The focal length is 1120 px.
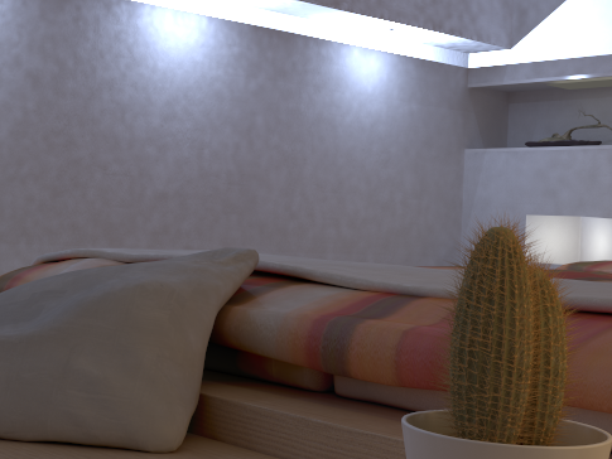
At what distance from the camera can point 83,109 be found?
11.8ft

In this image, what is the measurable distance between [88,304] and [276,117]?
286 cm

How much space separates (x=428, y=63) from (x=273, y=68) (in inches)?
34.9

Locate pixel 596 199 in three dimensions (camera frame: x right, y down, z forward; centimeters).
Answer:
(113, -12, 447)

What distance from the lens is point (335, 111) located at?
438cm

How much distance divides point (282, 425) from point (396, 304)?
22 cm

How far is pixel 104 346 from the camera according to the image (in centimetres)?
133

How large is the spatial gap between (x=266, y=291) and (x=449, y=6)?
316 centimetres

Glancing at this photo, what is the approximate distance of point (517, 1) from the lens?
15.6 feet

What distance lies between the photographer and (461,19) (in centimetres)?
455

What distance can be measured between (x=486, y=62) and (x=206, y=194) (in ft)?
5.17

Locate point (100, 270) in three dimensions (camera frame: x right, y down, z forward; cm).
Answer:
(-28, 6, 150)

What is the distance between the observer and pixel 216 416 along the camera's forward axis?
1.37 meters

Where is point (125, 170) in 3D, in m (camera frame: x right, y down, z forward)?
(-0.60, -0.20, 3.71)

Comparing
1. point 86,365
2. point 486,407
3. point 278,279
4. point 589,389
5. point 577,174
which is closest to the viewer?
point 486,407

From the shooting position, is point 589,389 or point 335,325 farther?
point 335,325

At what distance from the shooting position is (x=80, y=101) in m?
3.58

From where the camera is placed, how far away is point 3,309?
1474 mm

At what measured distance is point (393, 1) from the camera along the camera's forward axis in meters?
4.27

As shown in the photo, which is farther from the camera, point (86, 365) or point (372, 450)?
point (86, 365)

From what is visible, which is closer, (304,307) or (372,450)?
(372,450)

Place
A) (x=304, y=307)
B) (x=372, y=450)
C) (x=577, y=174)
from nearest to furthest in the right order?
(x=372, y=450), (x=304, y=307), (x=577, y=174)

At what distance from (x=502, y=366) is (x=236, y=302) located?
0.83 m
